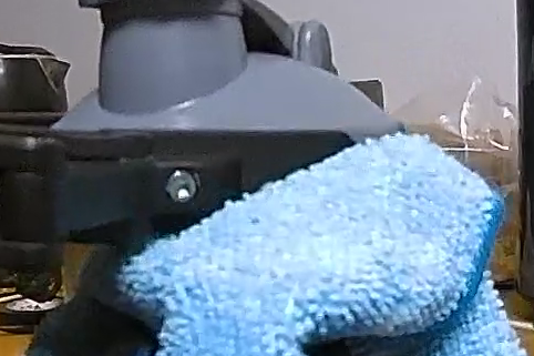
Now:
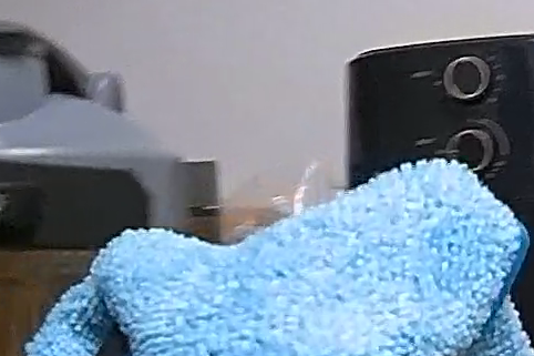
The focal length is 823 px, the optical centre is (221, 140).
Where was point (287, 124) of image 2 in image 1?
[446, 39]
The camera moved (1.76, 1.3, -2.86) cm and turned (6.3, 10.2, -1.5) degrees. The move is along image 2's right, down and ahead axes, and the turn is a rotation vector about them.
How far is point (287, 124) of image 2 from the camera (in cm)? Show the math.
Match in image 1: (446, 39)
Lens distortion: too large to triangulate
Depth ≈ 120.9 cm
